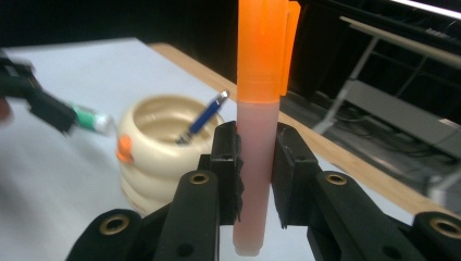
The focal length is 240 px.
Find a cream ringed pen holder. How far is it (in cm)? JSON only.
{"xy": [156, 160], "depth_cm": 18.5}
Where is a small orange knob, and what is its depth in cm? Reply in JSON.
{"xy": [124, 146], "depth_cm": 18.8}
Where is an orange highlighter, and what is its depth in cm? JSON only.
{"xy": [268, 16], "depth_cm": 7.1}
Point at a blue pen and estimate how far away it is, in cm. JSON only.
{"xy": [213, 107], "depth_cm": 22.7}
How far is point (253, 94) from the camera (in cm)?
8.3
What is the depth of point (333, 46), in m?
1.51
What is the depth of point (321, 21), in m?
1.65
